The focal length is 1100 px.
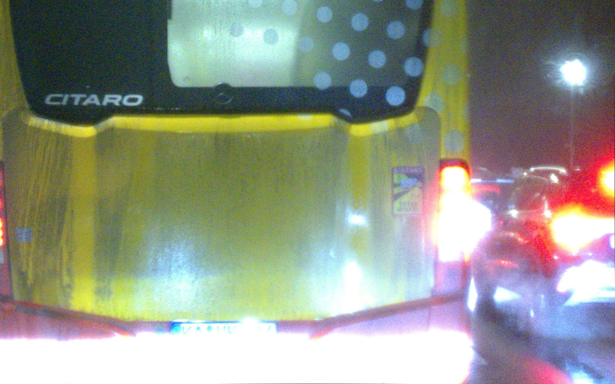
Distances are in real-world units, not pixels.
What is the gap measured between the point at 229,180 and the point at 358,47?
2.98ft

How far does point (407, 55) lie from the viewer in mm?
5382

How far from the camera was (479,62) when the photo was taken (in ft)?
18.0

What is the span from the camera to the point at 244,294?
5357 mm

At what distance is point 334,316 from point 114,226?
1163 mm

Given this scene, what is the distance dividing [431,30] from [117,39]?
5.03ft

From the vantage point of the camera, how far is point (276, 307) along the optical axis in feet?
17.6

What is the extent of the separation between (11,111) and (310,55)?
1487 mm

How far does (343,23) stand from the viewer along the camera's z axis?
17.5 ft

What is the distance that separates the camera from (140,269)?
5329 mm

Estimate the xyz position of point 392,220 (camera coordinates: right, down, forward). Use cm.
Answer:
(43, 16, 538)

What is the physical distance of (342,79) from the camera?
17.7ft

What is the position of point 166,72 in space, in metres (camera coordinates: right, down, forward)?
(-0.68, -0.56, 5.36)

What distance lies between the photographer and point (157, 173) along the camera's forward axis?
5.35 meters

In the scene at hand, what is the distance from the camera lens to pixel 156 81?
210 inches

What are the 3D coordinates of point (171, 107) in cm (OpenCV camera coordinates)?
(-65, -39, 534)

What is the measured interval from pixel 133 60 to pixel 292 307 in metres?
1.42

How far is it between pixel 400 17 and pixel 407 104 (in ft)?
1.39
